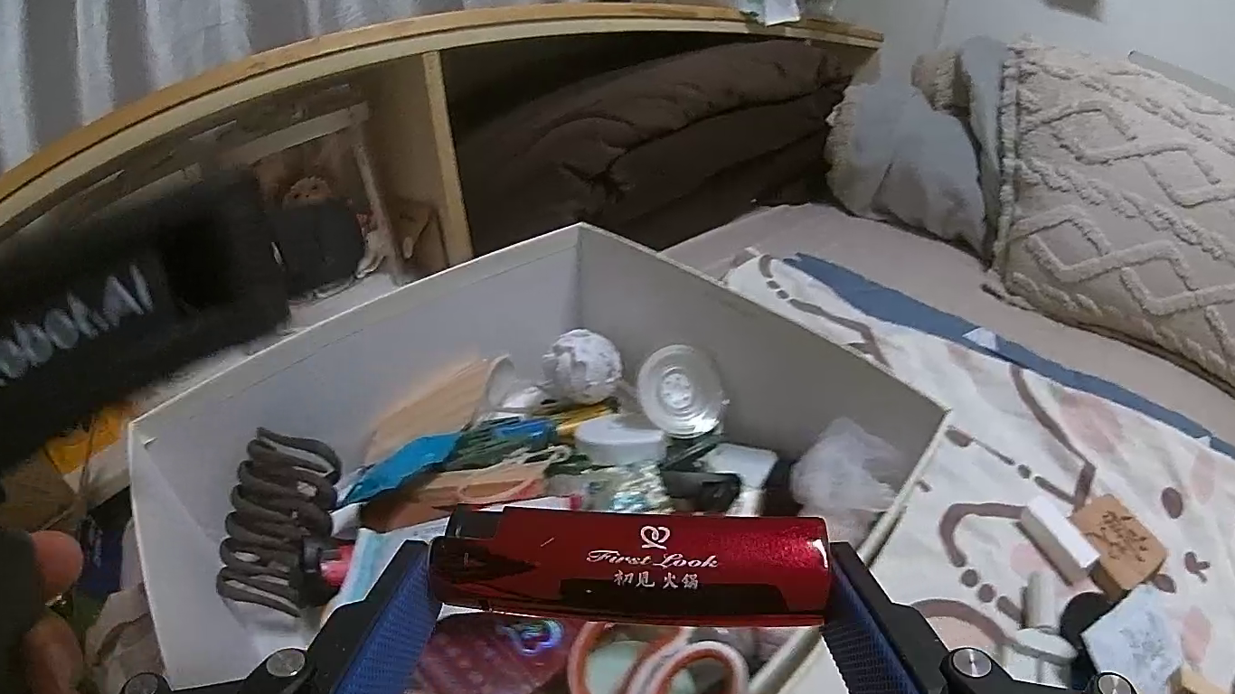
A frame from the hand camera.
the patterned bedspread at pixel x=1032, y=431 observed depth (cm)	36
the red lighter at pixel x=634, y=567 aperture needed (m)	0.02
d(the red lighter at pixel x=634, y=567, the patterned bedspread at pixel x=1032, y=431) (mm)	407
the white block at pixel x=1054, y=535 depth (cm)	27
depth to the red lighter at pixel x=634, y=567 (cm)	10
